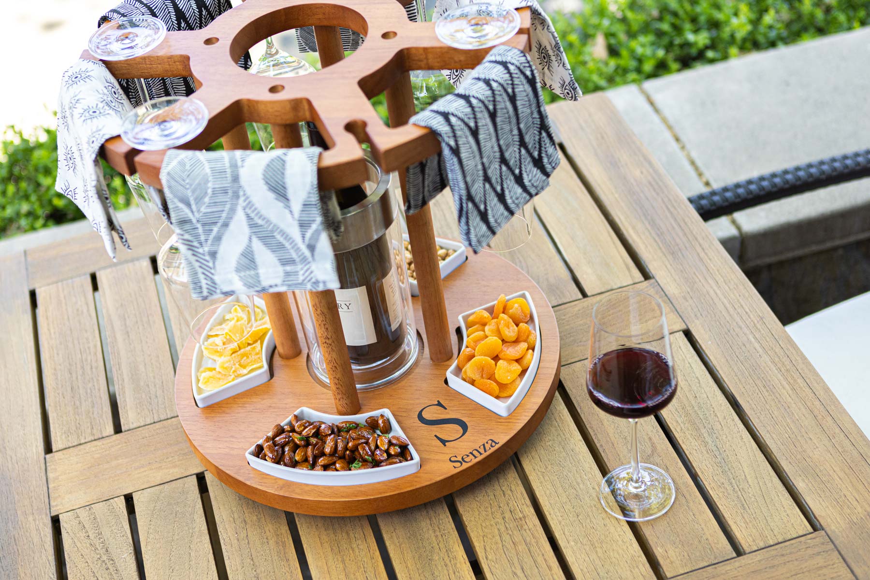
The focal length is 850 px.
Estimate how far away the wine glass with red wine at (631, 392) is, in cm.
97.5
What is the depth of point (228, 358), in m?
1.289
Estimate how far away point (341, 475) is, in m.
1.104
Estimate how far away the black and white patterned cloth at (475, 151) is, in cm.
93.4
